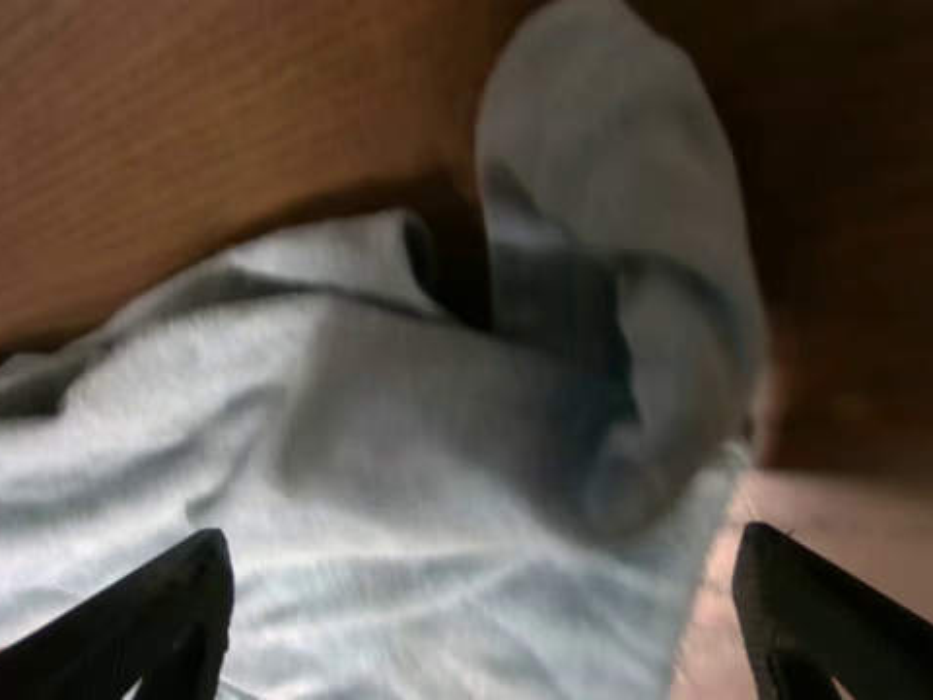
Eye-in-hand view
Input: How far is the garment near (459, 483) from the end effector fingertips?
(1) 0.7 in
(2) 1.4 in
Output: 1
